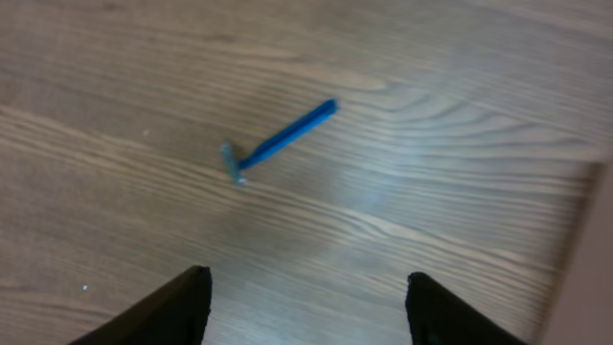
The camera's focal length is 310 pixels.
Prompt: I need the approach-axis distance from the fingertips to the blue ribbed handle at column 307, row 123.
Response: 8.0 in forward.

